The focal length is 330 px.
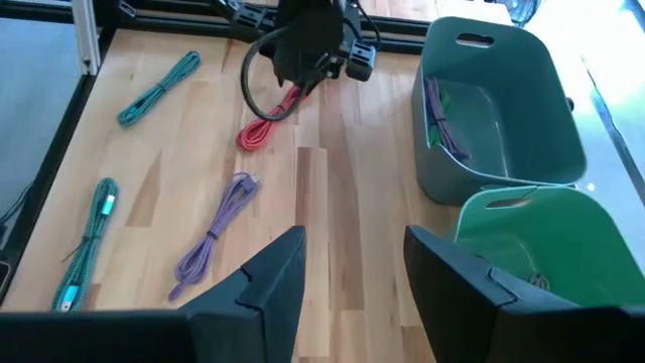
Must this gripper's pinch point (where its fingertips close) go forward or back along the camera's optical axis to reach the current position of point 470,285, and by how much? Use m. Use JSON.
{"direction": "back", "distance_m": 0.042}

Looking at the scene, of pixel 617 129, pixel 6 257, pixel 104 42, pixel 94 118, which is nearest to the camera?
pixel 6 257

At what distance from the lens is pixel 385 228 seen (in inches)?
17.95

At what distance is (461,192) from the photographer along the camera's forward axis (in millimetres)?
420

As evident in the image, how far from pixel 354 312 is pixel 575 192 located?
0.29 metres

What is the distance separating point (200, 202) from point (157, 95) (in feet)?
0.64

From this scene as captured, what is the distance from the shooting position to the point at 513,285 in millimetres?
67

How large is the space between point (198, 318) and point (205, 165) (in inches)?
18.10

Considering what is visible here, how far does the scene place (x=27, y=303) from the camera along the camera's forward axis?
361 millimetres

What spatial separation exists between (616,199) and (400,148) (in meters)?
1.71

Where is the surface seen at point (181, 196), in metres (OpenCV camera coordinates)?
(-0.197, 0.018, 0.440)

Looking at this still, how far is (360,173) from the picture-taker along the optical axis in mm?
490

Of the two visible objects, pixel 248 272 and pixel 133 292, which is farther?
pixel 133 292

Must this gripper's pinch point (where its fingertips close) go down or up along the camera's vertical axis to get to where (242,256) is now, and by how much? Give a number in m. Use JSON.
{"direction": "down", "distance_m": 0.075}

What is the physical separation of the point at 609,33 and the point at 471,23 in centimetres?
256.9

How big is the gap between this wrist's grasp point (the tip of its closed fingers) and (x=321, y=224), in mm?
340

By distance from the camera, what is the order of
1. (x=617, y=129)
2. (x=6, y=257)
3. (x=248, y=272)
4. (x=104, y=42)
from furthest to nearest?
(x=617, y=129), (x=104, y=42), (x=6, y=257), (x=248, y=272)

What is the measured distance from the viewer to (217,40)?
577mm

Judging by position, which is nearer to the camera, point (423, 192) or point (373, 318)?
point (373, 318)

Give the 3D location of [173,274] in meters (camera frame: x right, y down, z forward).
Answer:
(-0.187, 0.111, 0.394)

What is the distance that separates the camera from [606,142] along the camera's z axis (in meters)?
1.78

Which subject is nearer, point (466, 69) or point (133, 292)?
point (133, 292)

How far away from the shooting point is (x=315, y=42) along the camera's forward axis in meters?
0.35

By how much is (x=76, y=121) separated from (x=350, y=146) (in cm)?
40.3

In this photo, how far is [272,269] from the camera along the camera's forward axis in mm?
73

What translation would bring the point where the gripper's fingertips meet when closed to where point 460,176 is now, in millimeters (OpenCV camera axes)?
(145, -25, 279)

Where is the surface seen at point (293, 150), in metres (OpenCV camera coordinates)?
(-0.052, -0.048, 0.494)
